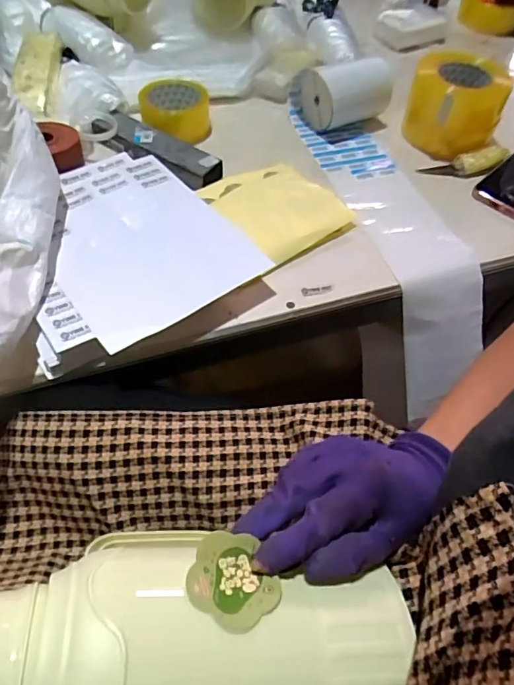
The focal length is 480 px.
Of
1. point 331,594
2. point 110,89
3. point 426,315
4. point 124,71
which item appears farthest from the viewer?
point 124,71

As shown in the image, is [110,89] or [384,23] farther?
[384,23]

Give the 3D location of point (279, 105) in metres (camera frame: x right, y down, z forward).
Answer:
(0.036, -0.381, 0.777)

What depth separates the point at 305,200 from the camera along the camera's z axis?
0.628m

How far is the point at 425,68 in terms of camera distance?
751 mm

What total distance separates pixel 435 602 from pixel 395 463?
85 millimetres

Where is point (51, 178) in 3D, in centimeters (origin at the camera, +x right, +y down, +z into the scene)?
(-23.0, -18.4, 54.2)

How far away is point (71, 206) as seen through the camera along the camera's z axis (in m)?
0.572

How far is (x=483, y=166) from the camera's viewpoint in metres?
0.692

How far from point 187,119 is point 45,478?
53.1 cm

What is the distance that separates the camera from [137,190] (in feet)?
1.955

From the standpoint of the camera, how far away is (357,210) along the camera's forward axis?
2.069 feet

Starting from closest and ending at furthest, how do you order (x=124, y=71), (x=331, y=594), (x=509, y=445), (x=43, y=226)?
(x=509, y=445) → (x=331, y=594) → (x=43, y=226) → (x=124, y=71)

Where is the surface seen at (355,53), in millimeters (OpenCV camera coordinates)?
(166, -491, 819)

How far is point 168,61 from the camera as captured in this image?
0.816 metres

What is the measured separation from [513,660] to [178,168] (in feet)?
1.985

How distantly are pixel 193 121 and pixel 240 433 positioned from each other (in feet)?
1.609

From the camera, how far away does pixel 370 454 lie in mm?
326

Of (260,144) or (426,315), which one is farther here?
(260,144)

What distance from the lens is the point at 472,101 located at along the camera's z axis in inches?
27.24

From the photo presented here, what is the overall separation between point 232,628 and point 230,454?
0.603ft

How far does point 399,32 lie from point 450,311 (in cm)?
60.6

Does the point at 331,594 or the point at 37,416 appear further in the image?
the point at 37,416
